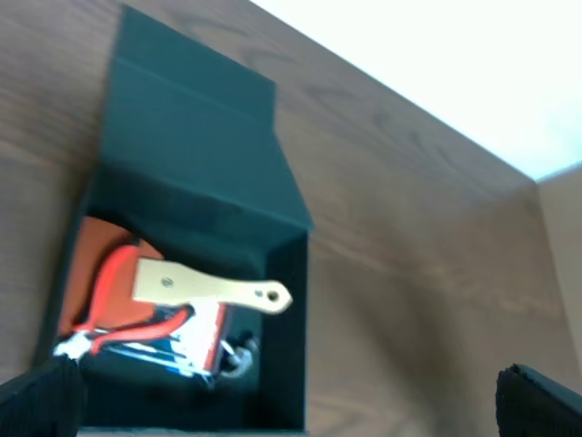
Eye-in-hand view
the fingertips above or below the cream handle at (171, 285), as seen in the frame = below
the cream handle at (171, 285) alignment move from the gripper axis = left 95 mm and down 110 mm
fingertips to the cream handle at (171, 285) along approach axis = 213 mm
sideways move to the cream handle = left 95 mm
